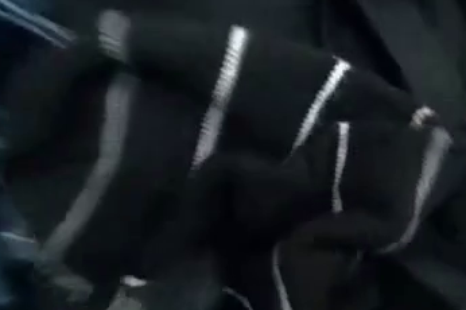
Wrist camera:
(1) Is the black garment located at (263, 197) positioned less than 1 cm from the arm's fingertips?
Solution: Nope
